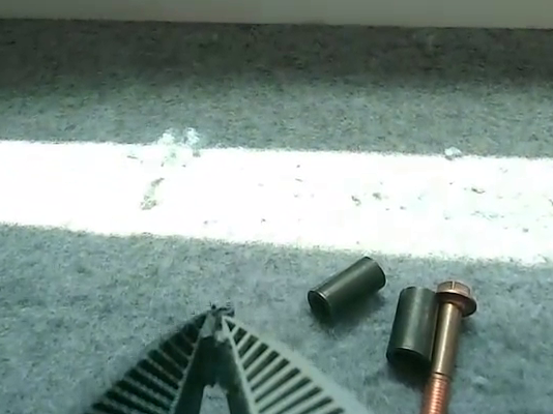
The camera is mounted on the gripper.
direction to move the bolt at (443, 357) to reach the loose sleeve at (347, 289), left or right: left
Along the image's vertical axis, the loose sleeve at (347, 289) is displaced from the bolt at (443, 357) in this direction: up.
